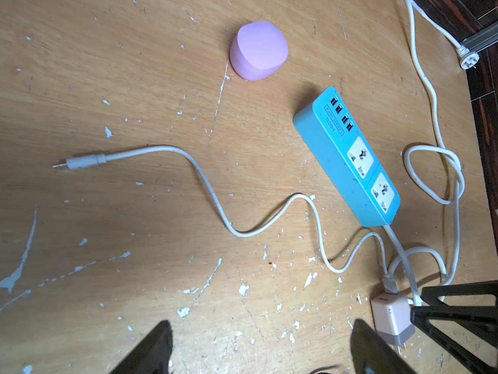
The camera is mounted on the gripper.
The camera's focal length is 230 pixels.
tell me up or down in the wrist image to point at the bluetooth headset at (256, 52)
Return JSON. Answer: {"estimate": "up"}
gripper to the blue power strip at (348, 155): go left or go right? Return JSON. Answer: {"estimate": "right"}
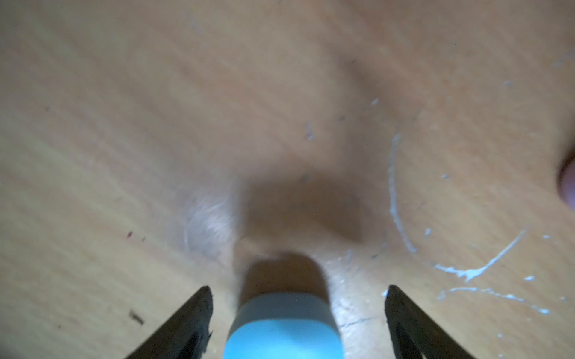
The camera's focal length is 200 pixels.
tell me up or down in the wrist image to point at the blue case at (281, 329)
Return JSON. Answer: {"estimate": "down"}
